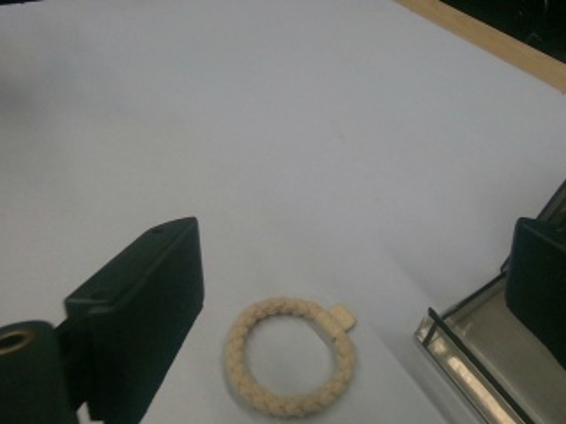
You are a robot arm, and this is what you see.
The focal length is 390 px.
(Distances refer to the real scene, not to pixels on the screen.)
- What's the spatial distance between the spot at pixel <370, 306> and the spot at pixel <135, 142>?
- 19.9 centimetres
- What's the spatial distance between the spot at pixel <335, 262> and the spot at pixel <434, 343>?
- 6.5 centimetres
- What's the spatial distance between the spot at pixel <349, 324> and the spot at pixel <435, 232>?
- 8.2 centimetres
- camera to the spot at pixel <370, 306> distance pls
- 19.3 centimetres
- The spot at pixel <335, 262> or the spot at pixel <434, 343>, which one's closer?
- the spot at pixel <434, 343>
- Is the spot at pixel <349, 324> or the spot at pixel <372, 188> the nearer one?
- the spot at pixel <349, 324>
- Please tell me the depth of the spot at pixel <135, 142> as seen from the camera.
- 28.1 centimetres
- Let me know the depth of the spot at pixel <435, 232>.
- 22.3 centimetres
